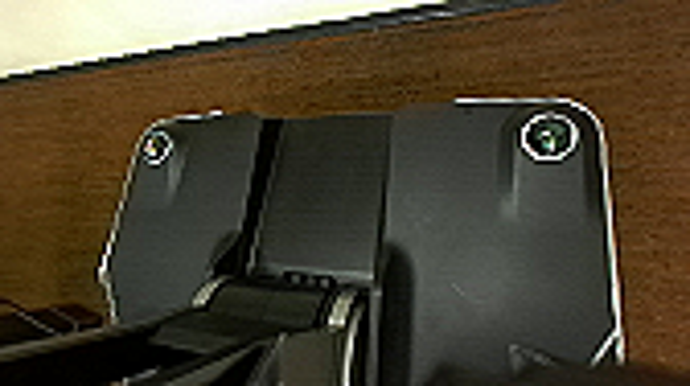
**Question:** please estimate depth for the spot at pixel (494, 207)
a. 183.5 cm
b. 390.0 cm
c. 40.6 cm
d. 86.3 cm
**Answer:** c.

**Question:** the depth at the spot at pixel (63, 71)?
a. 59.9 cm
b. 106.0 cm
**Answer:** b.

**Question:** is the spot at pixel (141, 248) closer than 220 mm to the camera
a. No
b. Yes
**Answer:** a.

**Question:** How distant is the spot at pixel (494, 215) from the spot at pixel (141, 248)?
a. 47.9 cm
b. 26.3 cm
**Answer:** a.

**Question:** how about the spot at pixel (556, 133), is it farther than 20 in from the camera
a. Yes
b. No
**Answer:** b.

